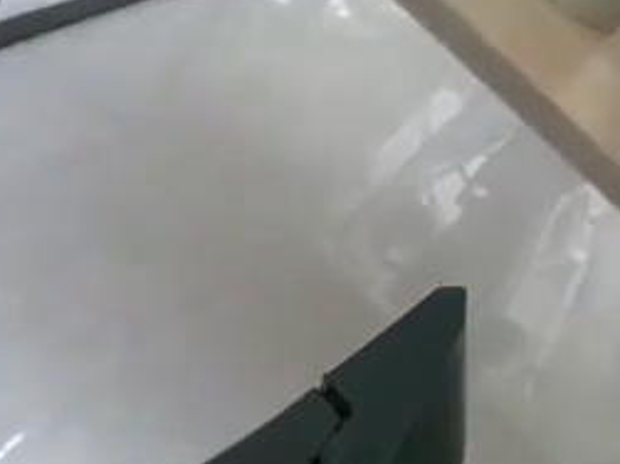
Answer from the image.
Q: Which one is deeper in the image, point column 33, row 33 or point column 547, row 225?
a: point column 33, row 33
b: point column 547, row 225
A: b
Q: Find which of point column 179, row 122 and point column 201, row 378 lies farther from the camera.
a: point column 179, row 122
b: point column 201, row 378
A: a
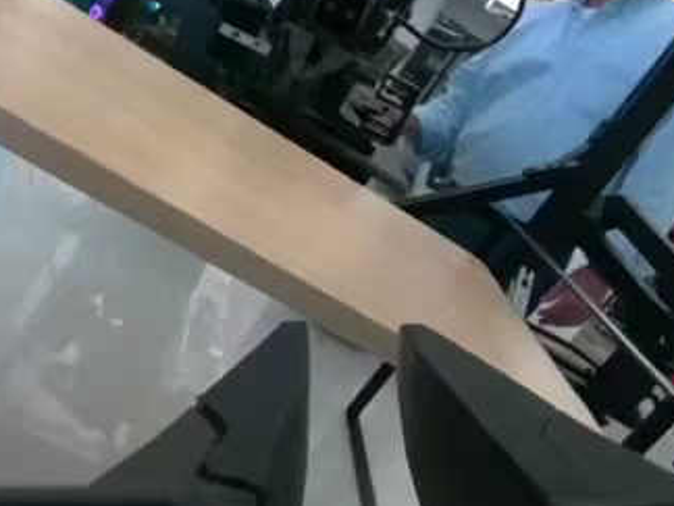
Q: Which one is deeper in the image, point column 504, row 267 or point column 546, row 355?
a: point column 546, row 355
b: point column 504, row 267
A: b
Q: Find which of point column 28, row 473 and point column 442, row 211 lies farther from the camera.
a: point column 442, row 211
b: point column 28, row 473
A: a
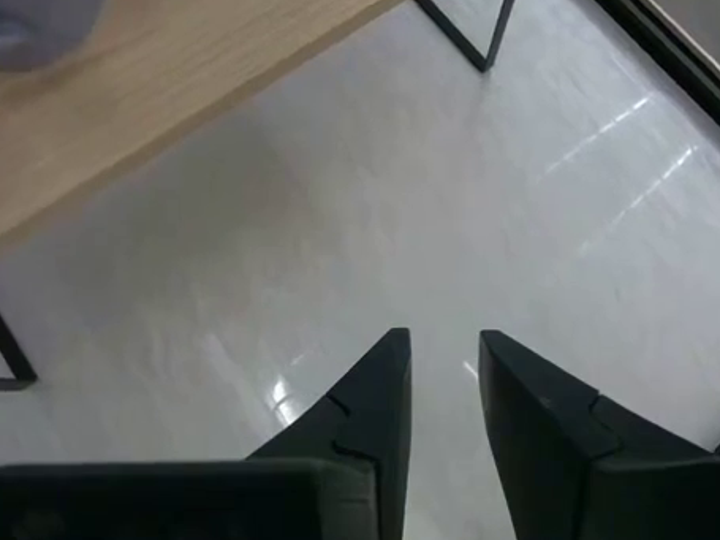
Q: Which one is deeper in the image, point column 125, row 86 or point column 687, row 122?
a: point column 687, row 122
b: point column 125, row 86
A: a
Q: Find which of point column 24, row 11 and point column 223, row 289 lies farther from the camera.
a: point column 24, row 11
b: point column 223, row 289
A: b
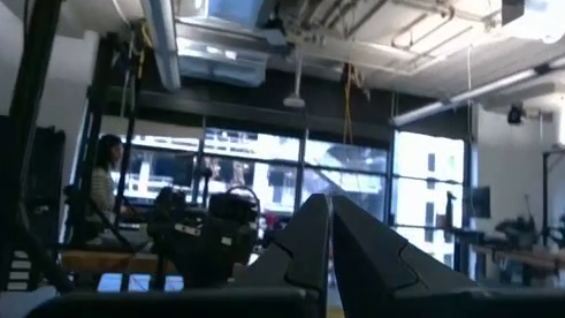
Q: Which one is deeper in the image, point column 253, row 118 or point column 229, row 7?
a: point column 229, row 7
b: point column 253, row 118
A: b
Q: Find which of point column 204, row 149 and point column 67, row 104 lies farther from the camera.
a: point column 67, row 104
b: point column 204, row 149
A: b
